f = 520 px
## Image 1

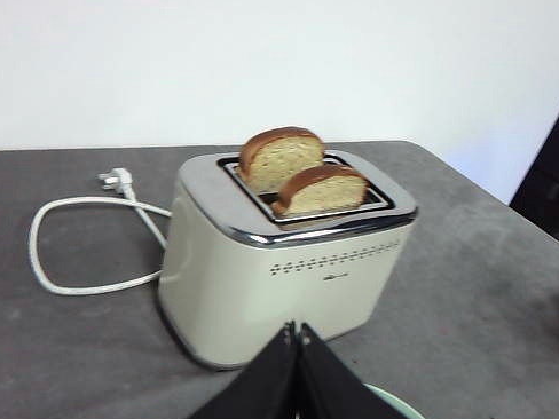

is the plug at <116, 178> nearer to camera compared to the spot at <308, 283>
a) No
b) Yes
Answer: a
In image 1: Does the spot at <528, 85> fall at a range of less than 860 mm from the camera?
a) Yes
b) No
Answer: b
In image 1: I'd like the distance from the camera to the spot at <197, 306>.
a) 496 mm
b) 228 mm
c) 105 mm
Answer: a
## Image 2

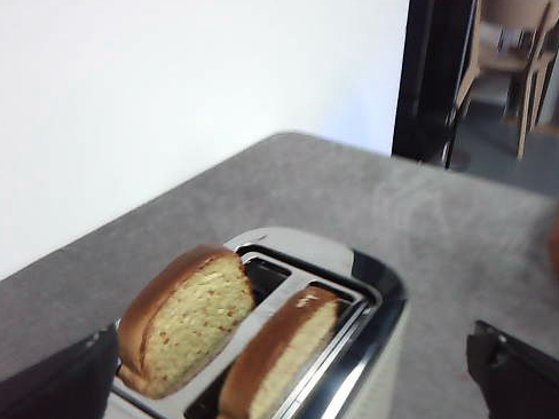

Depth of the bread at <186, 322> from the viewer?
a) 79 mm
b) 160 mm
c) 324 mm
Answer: c
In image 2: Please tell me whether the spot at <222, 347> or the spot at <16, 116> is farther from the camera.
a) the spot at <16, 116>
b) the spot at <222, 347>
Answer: a
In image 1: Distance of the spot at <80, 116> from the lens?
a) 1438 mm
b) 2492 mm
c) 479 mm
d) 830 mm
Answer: d
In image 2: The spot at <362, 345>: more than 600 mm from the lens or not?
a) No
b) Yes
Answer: a
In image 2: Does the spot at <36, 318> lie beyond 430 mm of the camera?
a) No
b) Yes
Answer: b
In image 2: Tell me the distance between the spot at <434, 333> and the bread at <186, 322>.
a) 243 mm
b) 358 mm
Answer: b
